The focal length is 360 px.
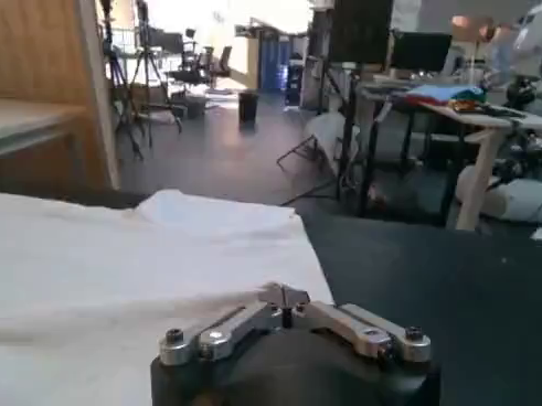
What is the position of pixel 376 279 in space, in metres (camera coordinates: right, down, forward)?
(0.101, 0.073, 0.343)

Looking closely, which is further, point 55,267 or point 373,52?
point 373,52

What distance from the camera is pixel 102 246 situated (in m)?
0.365

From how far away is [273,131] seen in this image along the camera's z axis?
4.661m

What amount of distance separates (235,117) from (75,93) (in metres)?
4.224

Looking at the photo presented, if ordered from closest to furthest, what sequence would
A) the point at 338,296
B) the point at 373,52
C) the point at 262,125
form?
1. the point at 338,296
2. the point at 373,52
3. the point at 262,125

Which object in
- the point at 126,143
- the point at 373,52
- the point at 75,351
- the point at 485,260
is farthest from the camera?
the point at 126,143

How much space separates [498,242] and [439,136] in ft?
11.815

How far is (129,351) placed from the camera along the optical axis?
0.243 metres

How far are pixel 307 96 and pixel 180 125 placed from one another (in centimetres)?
255.9

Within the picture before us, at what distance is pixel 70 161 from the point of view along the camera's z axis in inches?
43.13

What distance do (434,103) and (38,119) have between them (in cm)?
150.7

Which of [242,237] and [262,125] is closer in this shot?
[242,237]

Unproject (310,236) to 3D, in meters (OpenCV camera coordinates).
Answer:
(0.045, 0.039, 0.412)

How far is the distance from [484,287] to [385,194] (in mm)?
2596

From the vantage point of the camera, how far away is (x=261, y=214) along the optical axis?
1.489 feet

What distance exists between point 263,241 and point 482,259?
0.778 feet

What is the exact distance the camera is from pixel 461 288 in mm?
336

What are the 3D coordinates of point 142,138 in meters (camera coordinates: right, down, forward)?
(-1.416, -0.709, 3.948)

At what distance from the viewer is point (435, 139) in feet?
12.043

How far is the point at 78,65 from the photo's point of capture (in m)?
1.223

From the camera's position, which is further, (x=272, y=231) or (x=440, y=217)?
(x=440, y=217)

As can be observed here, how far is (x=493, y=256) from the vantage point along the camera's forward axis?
0.393 m
